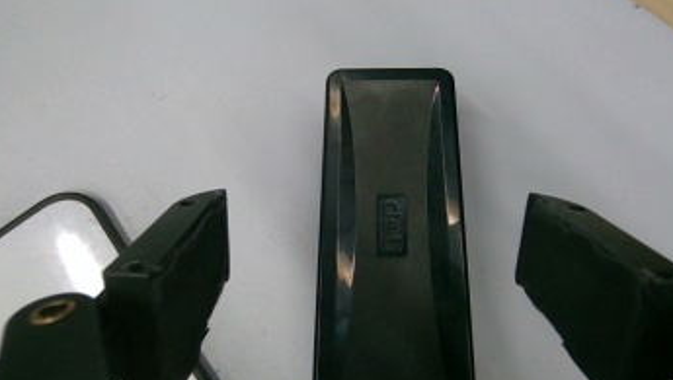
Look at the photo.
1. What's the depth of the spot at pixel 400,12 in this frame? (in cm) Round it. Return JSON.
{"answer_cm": 20}
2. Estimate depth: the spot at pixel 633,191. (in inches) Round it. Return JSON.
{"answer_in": 7}
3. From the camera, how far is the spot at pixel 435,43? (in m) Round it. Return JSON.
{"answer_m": 0.20}
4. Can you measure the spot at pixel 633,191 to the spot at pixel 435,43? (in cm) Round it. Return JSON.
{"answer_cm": 10}
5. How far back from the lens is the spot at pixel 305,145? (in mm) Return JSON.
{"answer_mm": 184}
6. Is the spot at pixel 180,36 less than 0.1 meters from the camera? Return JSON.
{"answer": false}
